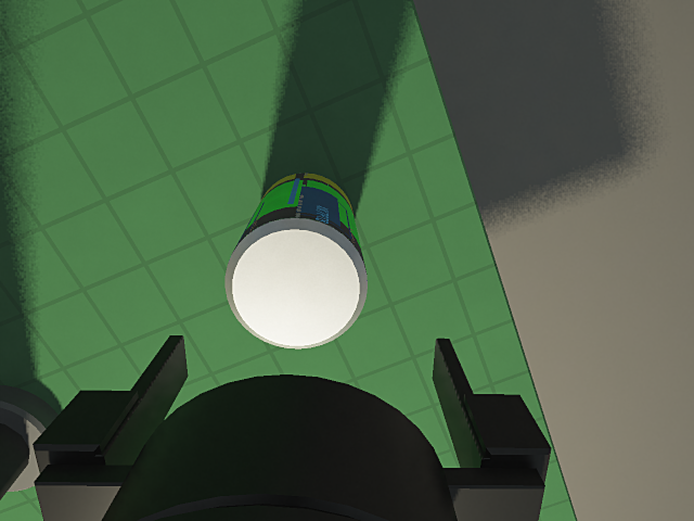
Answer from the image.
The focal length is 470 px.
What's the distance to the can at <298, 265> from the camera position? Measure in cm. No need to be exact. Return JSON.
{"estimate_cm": 21}
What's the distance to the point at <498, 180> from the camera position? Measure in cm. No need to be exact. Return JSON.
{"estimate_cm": 97}
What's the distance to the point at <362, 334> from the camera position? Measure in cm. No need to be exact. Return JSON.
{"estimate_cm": 36}
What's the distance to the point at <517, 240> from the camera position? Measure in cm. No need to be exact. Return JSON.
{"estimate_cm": 102}
